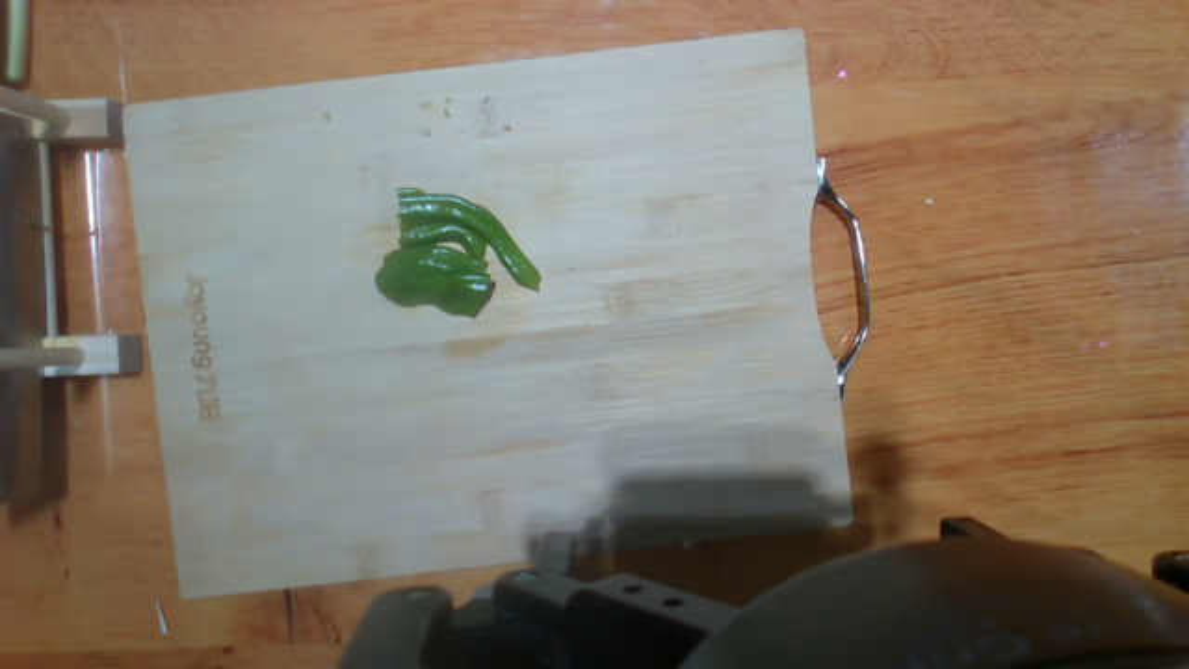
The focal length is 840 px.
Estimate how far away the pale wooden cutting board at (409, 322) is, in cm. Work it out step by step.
True size ≈ 32.3 cm
Edges: (152, 352), (811, 277)
Size in the image = √((811 − 152)² + (352 − 277)²) = 663 px
Depth = focal length × true size / size in the image = 840 × 32.3 / 663 = 40.9 cm
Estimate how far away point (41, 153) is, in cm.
41.3
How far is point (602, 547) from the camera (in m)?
0.416
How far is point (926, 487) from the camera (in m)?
0.427
